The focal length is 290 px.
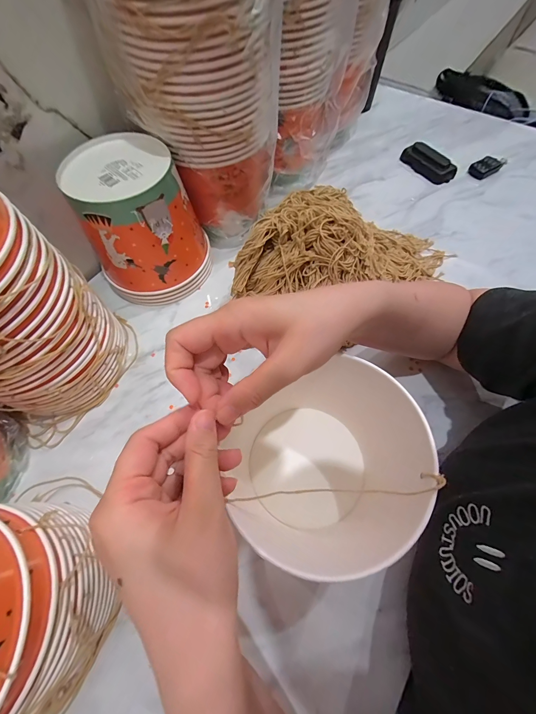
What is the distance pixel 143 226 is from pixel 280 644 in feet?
1.496

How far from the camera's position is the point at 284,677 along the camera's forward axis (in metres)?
0.266

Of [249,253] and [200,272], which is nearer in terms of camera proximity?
[249,253]

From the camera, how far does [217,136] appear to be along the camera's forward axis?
0.343m

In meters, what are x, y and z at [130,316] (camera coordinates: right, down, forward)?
(-0.205, -0.060, 0.435)

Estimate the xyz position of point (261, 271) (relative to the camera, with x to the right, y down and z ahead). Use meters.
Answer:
(-0.008, -0.106, 0.363)

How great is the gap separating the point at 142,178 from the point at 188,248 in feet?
0.303

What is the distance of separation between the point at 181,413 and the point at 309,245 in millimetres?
246

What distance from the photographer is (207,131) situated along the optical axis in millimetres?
337

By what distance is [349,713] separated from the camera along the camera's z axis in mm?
254

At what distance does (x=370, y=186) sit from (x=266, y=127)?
26.5cm

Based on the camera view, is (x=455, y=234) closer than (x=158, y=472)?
No

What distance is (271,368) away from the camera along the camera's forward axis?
0.182m

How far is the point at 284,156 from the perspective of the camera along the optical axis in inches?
19.28

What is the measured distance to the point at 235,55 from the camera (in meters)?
0.290

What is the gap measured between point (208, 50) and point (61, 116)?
0.641 feet

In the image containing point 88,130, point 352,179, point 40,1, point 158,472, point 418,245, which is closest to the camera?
point 158,472

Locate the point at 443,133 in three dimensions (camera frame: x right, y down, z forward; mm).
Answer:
(369, -470, 613)

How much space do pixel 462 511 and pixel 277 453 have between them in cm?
17.9

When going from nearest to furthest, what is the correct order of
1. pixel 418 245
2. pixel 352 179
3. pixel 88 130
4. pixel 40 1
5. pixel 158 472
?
pixel 158 472, pixel 40 1, pixel 88 130, pixel 418 245, pixel 352 179

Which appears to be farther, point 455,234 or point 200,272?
point 455,234

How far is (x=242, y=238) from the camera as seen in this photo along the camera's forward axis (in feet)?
1.630

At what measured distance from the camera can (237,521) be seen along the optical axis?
0.203 m
